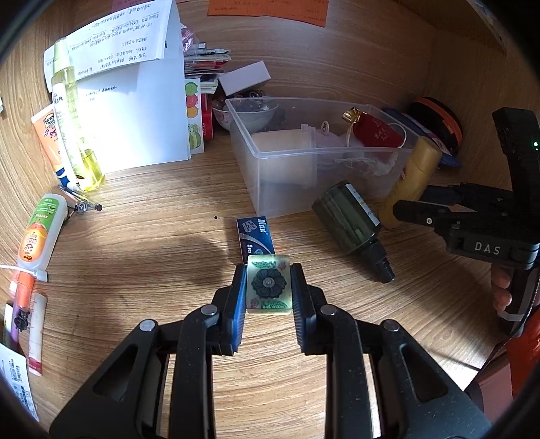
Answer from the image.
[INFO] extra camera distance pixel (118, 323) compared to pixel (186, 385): 7.2 cm
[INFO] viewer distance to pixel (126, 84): 16.5 cm
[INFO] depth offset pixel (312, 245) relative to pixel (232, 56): -9.2 cm
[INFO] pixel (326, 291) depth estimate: 15.1 cm
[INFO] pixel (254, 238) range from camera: 17.2 cm
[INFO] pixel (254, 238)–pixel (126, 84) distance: 24.1 cm
